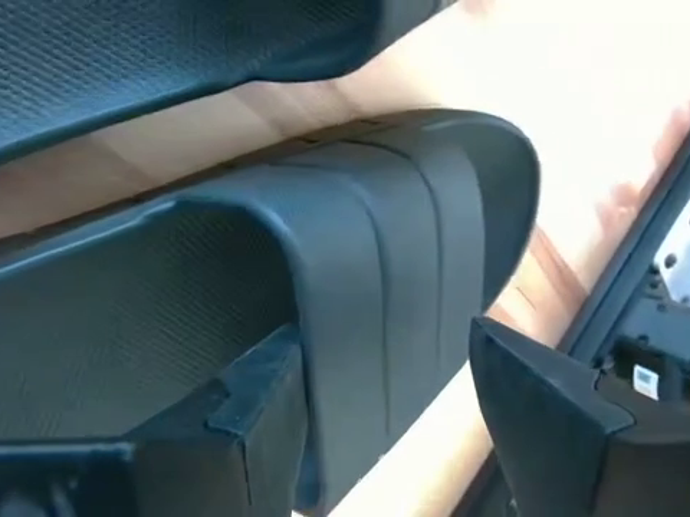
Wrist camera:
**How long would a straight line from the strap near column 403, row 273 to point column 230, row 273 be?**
Roughly 5.0 cm

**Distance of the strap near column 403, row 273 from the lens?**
Roughly 11.0 cm

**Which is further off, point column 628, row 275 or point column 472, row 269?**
Point column 628, row 275

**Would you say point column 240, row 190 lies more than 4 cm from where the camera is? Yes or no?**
Yes

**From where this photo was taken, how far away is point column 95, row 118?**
Roughly 9.4 cm

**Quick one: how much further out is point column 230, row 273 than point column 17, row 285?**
Roughly 2.5 cm

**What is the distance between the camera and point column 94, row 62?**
Roughly 9.0 cm

